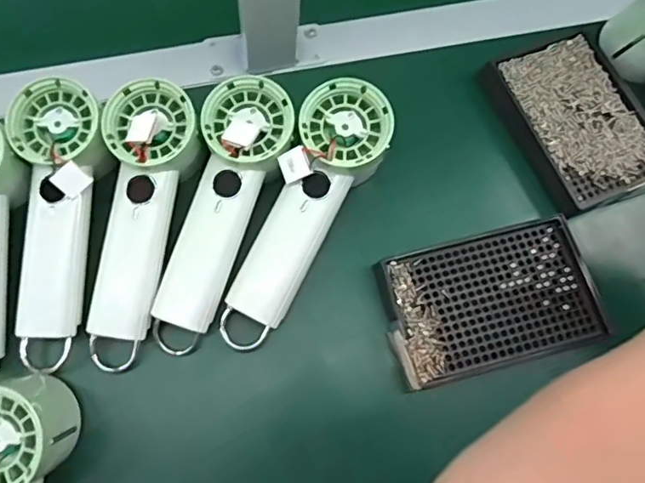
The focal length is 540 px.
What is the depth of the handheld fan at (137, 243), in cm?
37.8
